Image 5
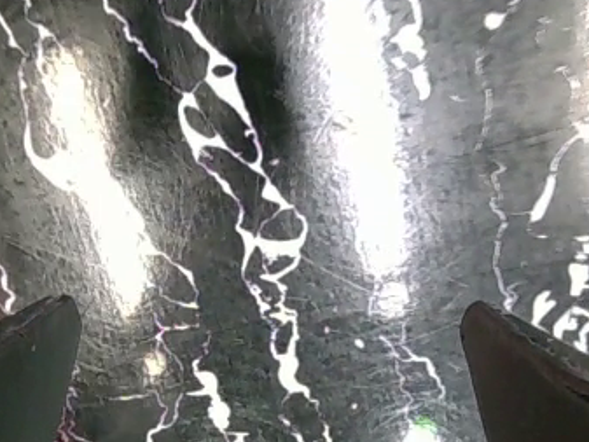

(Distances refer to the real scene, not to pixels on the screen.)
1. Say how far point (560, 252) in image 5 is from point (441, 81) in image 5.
A string stretched from point (560, 252) in image 5 to point (441, 81) in image 5 would measure 0.088 metres.
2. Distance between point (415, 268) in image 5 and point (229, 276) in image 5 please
Measured in 3D, the distance from point (415, 268) in image 5 to point (229, 276) in image 5 is 0.073 metres.
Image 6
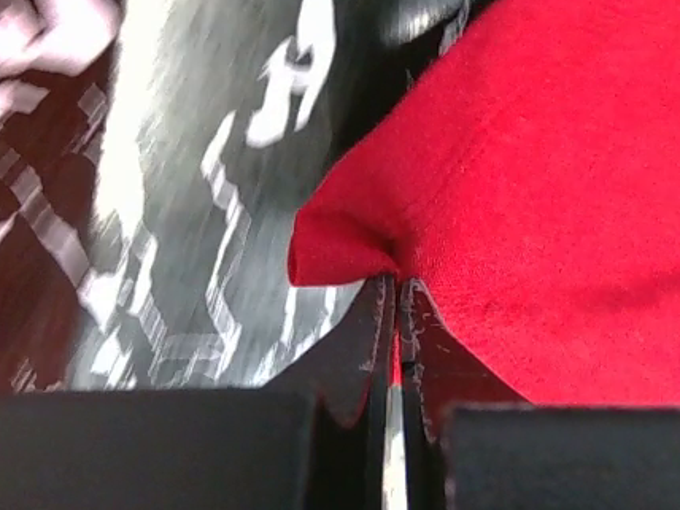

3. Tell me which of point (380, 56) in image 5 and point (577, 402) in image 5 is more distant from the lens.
Given point (380, 56) in image 5 and point (577, 402) in image 5, the farther one from the lens is point (380, 56) in image 5.
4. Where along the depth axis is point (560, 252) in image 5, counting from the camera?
Point (560, 252) in image 5 lies at roughly 0.275 metres from the camera.
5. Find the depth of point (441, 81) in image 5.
The z-distance from the camera to point (441, 81) in image 5 is 0.247 metres.
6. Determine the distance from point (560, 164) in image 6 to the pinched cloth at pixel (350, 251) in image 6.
The pinched cloth at pixel (350, 251) in image 6 lies at a distance from point (560, 164) in image 6 of about 0.057 metres.
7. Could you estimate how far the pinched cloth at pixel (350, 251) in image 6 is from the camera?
From the lens, the pinched cloth at pixel (350, 251) in image 6 is about 0.155 metres away.
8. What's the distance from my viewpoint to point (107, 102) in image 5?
From where the picture was taken, point (107, 102) in image 5 is about 0.235 metres away.
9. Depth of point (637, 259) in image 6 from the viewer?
Point (637, 259) in image 6 has a depth from the camera of 0.162 metres.
